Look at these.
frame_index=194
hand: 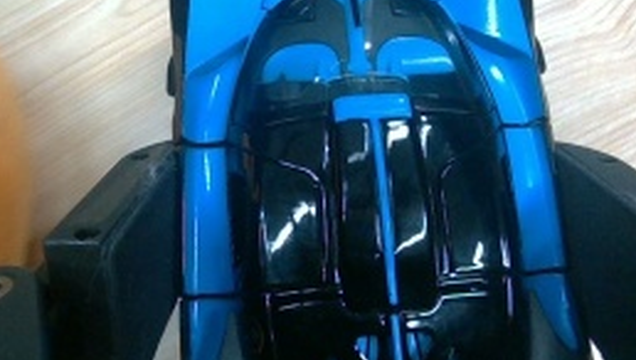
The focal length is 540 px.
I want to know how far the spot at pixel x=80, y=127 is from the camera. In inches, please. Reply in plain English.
The spot at pixel x=80, y=127 sits 6.9 in from the camera.
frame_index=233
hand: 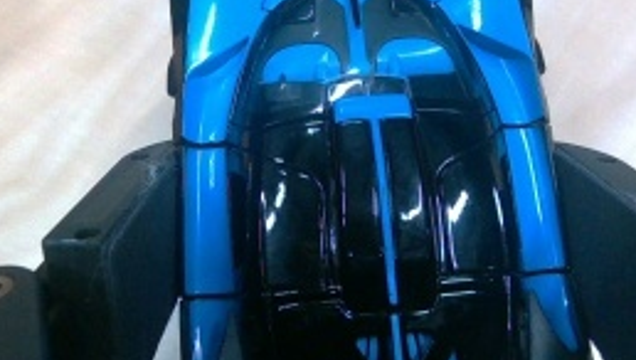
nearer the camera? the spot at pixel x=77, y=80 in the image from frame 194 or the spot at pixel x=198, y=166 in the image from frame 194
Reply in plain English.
Checking the spot at pixel x=77, y=80 in the image from frame 194 against the spot at pixel x=198, y=166 in the image from frame 194, the one with less depth is the spot at pixel x=198, y=166 in the image from frame 194.
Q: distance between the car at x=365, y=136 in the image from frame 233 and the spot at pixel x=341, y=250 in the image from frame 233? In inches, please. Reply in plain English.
The 3D distance between the car at x=365, y=136 in the image from frame 233 and the spot at pixel x=341, y=250 in the image from frame 233 comes to 0.7 in.
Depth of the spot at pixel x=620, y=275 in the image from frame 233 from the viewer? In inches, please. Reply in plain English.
Seen from the camera, the spot at pixel x=620, y=275 in the image from frame 233 lies at a depth of 2.8 in.
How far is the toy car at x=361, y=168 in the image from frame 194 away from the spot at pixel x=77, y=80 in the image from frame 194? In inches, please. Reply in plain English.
Going straight from the toy car at x=361, y=168 in the image from frame 194 to the spot at pixel x=77, y=80 in the image from frame 194 covers 5.5 in.
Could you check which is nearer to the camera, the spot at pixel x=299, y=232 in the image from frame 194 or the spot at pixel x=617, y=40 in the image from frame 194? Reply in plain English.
Between the spot at pixel x=299, y=232 in the image from frame 194 and the spot at pixel x=617, y=40 in the image from frame 194, the one more in the foreground is the spot at pixel x=299, y=232 in the image from frame 194.
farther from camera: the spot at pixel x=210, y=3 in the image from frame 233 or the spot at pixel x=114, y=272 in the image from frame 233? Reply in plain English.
Between the spot at pixel x=210, y=3 in the image from frame 233 and the spot at pixel x=114, y=272 in the image from frame 233, the object deeper in the scene is the spot at pixel x=210, y=3 in the image from frame 233.
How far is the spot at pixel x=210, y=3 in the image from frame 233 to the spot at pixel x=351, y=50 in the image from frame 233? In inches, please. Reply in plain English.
distance from the spot at pixel x=210, y=3 in the image from frame 233 to the spot at pixel x=351, y=50 in the image from frame 233 is roughly 1.0 in
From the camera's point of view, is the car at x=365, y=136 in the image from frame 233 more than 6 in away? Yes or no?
no
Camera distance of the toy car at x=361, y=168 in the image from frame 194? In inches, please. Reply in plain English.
From the look of it, the toy car at x=361, y=168 in the image from frame 194 is 3.0 in from the camera.
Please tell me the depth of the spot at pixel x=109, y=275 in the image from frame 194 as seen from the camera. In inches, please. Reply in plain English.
The camera sees the spot at pixel x=109, y=275 in the image from frame 194 at a depth of 2.5 in.
